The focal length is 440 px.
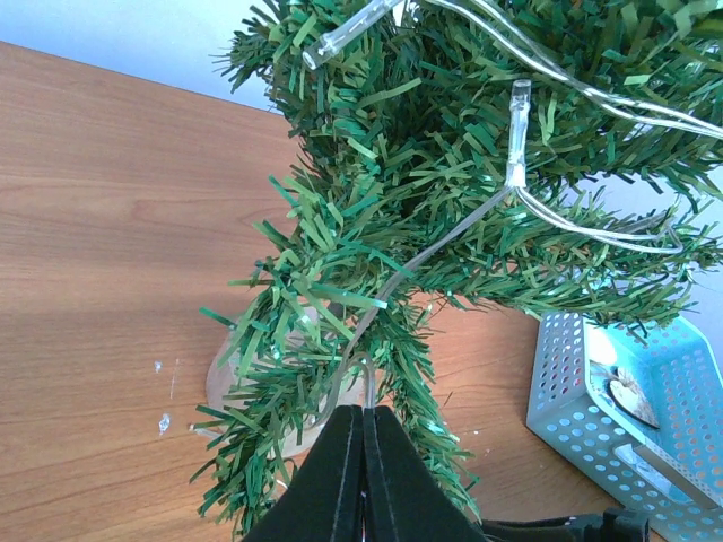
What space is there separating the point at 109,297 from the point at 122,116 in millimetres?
210

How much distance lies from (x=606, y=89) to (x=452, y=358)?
1.185 feet

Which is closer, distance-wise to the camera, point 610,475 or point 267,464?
point 267,464

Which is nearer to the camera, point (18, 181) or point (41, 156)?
point (18, 181)

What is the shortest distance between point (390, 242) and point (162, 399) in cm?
21.1

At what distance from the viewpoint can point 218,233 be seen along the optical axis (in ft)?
1.27

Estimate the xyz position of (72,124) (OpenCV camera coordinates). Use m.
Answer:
(-0.249, -0.129, 0.381)

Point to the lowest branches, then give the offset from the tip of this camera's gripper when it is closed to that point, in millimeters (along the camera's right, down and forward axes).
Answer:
(373, 271), offset (3, -35, 44)

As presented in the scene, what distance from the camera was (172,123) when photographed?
0.45 meters

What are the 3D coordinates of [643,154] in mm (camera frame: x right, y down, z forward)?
(82, -34, 125)

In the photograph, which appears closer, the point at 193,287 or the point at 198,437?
the point at 198,437

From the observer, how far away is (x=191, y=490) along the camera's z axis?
0.25 meters

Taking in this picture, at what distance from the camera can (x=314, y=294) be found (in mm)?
105

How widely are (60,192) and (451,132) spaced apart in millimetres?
329

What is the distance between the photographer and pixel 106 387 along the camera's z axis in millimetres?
264

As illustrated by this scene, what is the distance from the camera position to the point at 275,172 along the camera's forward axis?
48.5cm

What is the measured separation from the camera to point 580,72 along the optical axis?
100mm

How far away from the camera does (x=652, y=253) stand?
17.4cm
